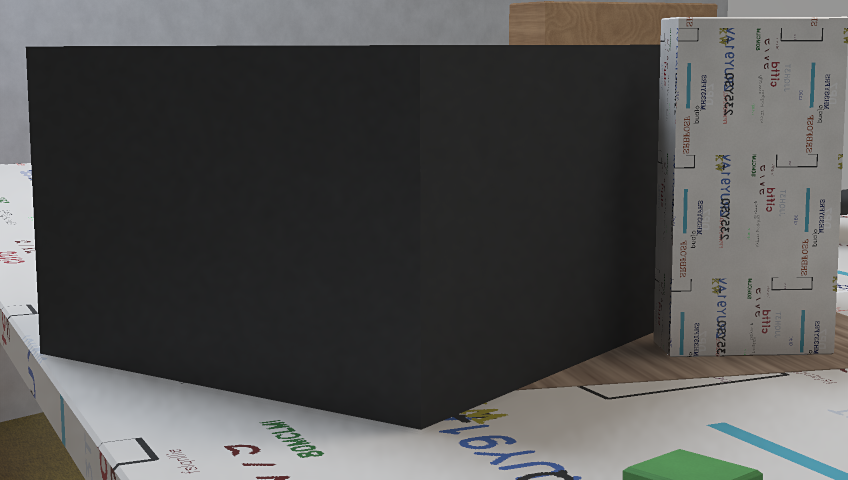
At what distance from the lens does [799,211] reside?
70.9 centimetres

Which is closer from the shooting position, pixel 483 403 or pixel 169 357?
pixel 483 403

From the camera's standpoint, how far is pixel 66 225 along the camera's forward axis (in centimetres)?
70.4

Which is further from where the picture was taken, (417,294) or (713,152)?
(713,152)

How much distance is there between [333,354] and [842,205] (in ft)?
2.087

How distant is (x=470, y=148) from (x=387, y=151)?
0.144 ft

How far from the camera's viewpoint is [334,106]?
58.9cm

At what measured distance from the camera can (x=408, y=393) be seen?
0.585 meters

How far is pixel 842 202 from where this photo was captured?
3.604 ft

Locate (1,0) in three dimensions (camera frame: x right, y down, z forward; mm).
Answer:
(-1013, -575, 3132)

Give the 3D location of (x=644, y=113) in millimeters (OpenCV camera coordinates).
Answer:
(126, -72, 745)

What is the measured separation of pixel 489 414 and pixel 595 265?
0.137 metres

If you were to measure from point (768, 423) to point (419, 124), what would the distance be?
209 mm

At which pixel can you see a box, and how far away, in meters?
(749, 185), 0.705 meters

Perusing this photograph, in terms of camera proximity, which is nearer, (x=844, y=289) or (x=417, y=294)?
(x=417, y=294)

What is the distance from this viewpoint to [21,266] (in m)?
1.024

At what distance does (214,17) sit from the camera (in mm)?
3614

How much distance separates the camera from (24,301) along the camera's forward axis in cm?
88.3
